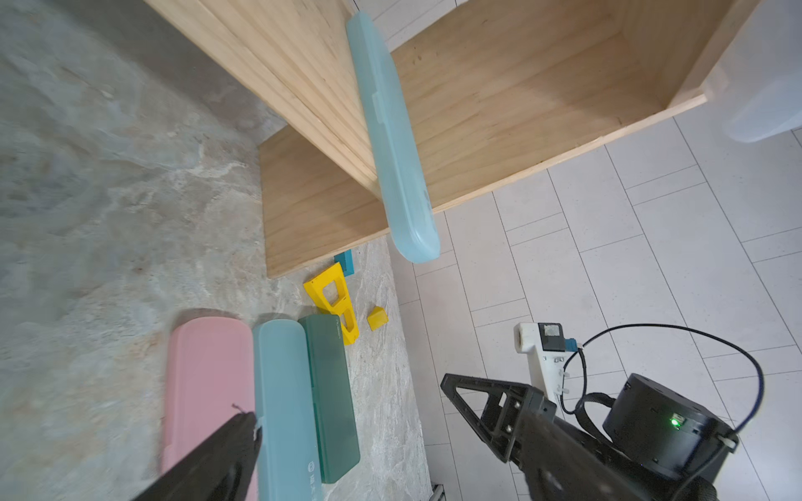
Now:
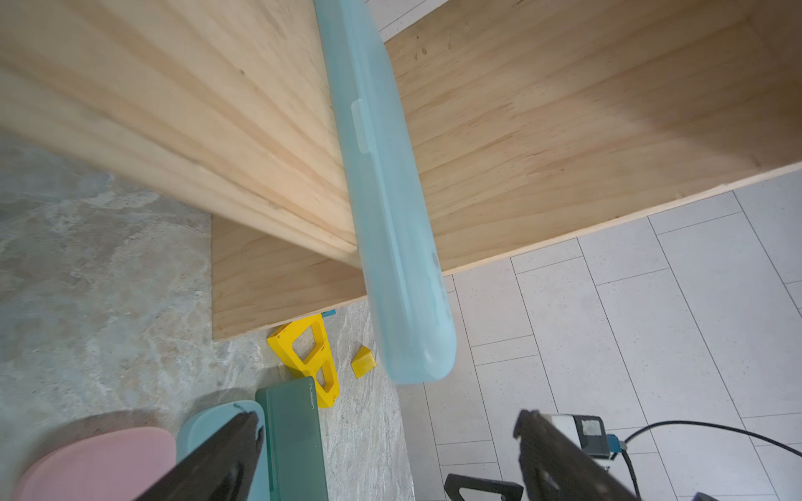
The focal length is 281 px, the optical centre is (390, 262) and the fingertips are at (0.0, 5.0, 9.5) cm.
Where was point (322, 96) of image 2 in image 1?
[355, 91]
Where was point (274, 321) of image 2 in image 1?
[314, 257]
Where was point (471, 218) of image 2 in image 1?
[452, 171]
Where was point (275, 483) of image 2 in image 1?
[315, 382]
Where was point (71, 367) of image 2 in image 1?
[189, 275]
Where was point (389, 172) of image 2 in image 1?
[395, 135]
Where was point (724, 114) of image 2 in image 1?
[604, 93]
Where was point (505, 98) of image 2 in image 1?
[474, 89]
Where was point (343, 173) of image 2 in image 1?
[367, 135]
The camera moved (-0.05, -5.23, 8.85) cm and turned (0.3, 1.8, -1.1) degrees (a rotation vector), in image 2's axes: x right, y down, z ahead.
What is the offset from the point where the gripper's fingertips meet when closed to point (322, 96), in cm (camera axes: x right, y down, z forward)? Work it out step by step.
In image 1: (355, 91)
Lens distortion: small
Corrected for the turn = (355, 91) rotated by (-0.3, -1.8, 1.1) degrees = (349, 92)
Shift in x = 349 - 322 = 27 px
Pixels from centre = 349 - 390 = -41 px
Depth = (focal length * move right - pixels from centre * move ahead) / shift = (281 * (-0.05) - (-41) * 8.85) / 27 = (-14.05 - (-362.85)) / 27 = 348.8 / 27 = 12.9 cm
Right of the camera: about -3.1 cm
Down from the camera: about -7.2 cm
Offset = (right, down, depth) - fingertips = (-3.1, -7.2, 12.9) - (0.0, 5.0, 9.5) = (-3.1, -12.2, 3.4) cm
Between the fingers? no
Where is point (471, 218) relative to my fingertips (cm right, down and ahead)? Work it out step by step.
In image 1: (452, 171)
Lens distortion: small, but non-square pixels can throw off triangulation
Depth: about 18.7 cm
Right of the camera = (x - centre x) * depth / focal length = (471 - 390) * 18.7 / 281 = 5.4 cm
Down from the camera = (y - centre y) * depth / focal length = (218 - 262) * 18.7 / 281 = -2.9 cm
Offset = (right, down, depth) - fingertips = (5.4, -2.9, 18.7) - (0.0, 5.0, 9.5) = (5.4, -7.9, 9.2) cm
Between the fingers? no
